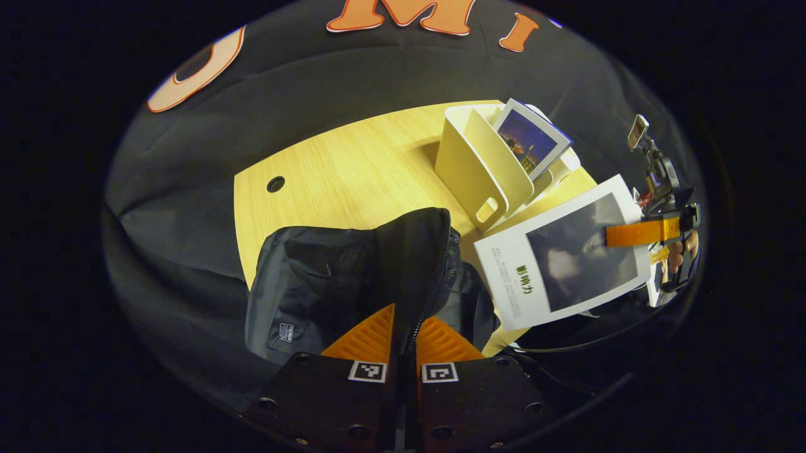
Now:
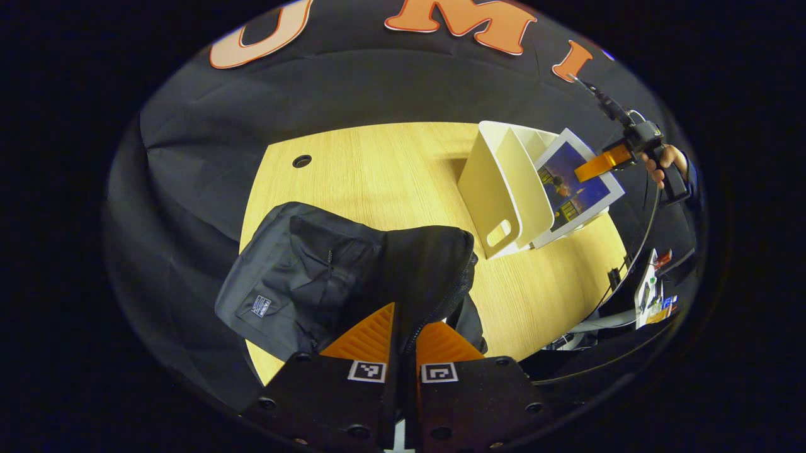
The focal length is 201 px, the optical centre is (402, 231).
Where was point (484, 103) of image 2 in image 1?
[439, 85]
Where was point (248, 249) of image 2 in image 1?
[256, 284]
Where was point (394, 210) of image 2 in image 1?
[382, 210]
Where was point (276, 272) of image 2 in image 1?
[288, 297]
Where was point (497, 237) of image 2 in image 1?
[486, 213]
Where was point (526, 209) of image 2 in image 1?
[507, 184]
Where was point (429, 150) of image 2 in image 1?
[397, 142]
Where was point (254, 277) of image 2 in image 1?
[271, 308]
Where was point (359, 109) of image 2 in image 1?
[317, 117]
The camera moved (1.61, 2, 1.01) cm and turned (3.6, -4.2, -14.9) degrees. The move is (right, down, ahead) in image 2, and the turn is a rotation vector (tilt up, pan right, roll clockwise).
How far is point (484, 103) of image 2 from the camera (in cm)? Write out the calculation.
Same point in image 1: (439, 85)
Lens distortion: too large to triangulate
Depth ≈ 50.4 cm
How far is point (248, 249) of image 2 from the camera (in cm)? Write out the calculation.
Same point in image 1: (256, 284)
Lens distortion: too large to triangulate
Depth ≈ 27.7 cm
